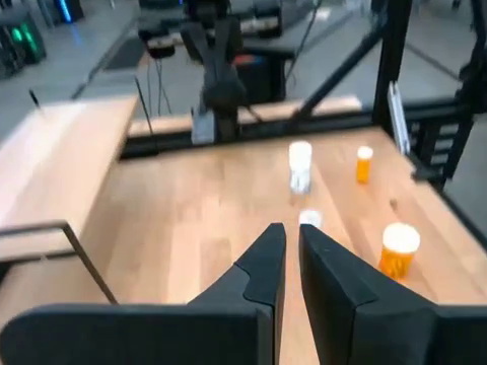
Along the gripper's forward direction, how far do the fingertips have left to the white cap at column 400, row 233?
Around 28.8 cm forward.
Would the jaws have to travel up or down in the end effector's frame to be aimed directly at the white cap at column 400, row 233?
Move down.
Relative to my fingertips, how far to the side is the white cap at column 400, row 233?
Close to 17.1 cm to the right.
